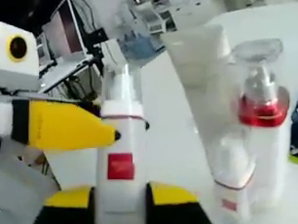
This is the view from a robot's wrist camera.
What distance is the small white bottle located at (231,184) from the camera at? Tell me briefly. Answer: Approximately 4.8in.
What distance is the red label located at (119,173) from the camera at? Tell me briefly. Answer: Approximately 4.1in.
What distance is the red-collared pump bottle located at (261,126) from the camera at? Tell me briefly. Answer: Approximately 4.4in.
What distance is the upside-down white tube located at (197,68) from the camera at? Tell me briefly. Answer: Approximately 5.7in.
Grasp planning: width of the red label located at (119,173)? Answer in a sentence. Answer: That'd be about 0.6in.
Please determine how far apart the red label located at (119,173) and the small white bottle located at (231,184) are. Tell me briefly. Answer: Somewhere around 3.3in.
